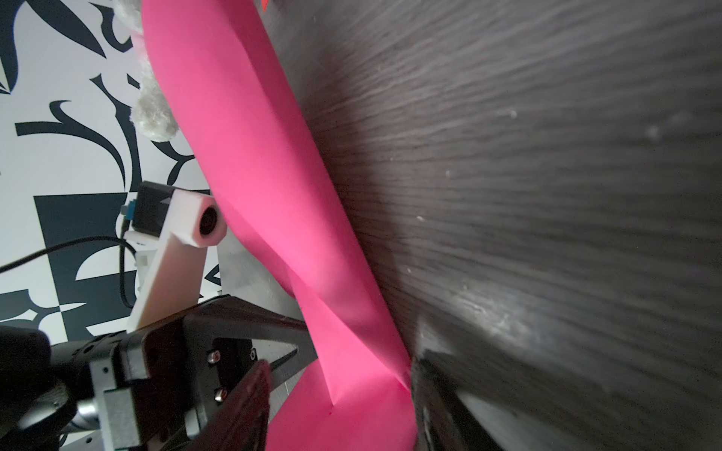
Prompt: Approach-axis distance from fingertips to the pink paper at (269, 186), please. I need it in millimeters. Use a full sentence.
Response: The axial distance from the jaws to the pink paper at (269, 186) is 32 mm.

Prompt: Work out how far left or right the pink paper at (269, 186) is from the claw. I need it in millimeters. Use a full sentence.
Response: The left-right offset of the pink paper at (269, 186) with respect to the end effector is 32 mm left.

